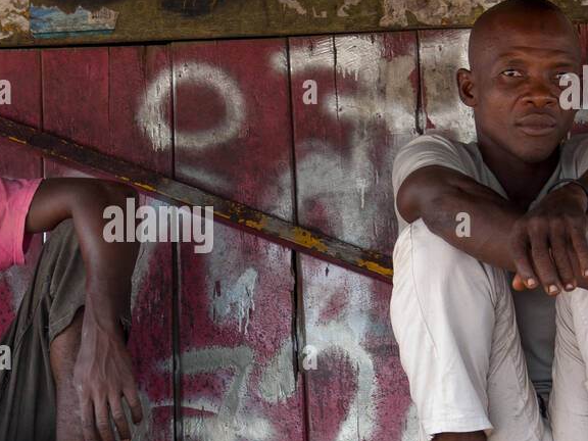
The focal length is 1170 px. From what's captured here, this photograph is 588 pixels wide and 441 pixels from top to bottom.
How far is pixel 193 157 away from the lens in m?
3.37

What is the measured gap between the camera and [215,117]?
3371 millimetres

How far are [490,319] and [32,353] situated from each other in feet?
3.52

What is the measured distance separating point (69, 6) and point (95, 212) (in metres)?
0.91

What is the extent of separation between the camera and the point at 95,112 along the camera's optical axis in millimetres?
3351

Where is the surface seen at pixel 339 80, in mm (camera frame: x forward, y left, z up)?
(3385, -126, 399)

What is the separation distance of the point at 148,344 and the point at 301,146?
718 millimetres

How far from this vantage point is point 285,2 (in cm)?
339

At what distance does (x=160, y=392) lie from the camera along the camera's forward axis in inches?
130

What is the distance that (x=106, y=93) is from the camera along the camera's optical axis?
11.0ft

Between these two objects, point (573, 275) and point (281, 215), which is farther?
point (281, 215)

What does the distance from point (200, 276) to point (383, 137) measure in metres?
0.65

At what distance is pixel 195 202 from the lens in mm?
3322

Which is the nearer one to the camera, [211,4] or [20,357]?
[20,357]

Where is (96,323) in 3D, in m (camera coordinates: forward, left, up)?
(2.59, 0.44, -0.23)

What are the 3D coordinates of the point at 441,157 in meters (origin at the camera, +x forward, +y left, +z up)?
(2.70, -0.33, 0.14)

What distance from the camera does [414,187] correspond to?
101 inches

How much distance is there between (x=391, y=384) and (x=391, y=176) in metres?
0.59

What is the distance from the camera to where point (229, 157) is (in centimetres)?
337

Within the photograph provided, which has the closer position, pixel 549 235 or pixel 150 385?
pixel 549 235

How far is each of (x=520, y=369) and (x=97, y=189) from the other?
3.42ft
